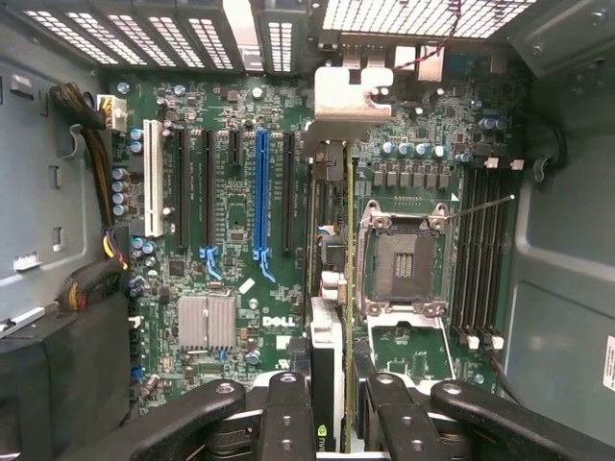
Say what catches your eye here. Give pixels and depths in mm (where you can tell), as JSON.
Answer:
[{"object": "edge-on gpu", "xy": [329, 279]}, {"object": "motherboard", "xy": [232, 250], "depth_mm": 300}]

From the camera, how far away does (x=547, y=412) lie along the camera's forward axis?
267 mm

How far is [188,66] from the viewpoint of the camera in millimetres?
270

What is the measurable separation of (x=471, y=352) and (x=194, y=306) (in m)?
0.235

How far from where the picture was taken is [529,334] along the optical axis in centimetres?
29.0

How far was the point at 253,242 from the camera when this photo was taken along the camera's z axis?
0.300 m

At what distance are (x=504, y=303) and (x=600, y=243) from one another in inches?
4.03

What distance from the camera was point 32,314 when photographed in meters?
0.208

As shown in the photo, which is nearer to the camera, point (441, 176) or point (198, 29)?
point (198, 29)

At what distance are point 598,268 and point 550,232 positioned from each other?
5.1cm

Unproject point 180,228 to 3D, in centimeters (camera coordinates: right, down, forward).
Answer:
(-9.7, -0.6, 29.1)

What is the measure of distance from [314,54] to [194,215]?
0.150 meters

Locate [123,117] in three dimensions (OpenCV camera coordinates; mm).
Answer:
(-135, -87, 277)

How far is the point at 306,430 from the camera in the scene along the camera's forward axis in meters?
0.084

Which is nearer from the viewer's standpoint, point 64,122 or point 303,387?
point 303,387

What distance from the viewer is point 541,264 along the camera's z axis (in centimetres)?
28.0

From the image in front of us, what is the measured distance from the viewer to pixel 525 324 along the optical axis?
11.63 inches

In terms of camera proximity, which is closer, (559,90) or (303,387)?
(303,387)
